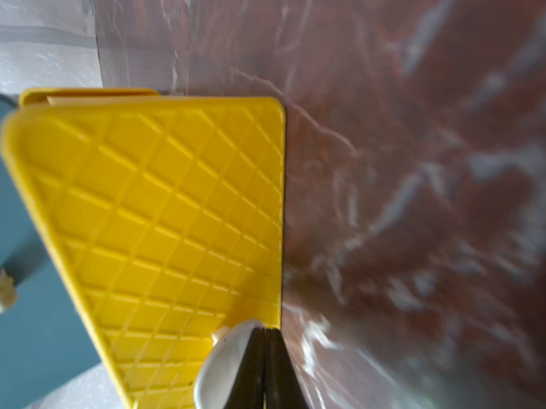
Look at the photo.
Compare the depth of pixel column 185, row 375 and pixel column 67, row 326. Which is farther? pixel column 67, row 326
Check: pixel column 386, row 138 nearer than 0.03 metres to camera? no
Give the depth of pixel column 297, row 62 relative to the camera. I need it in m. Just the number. 0.072
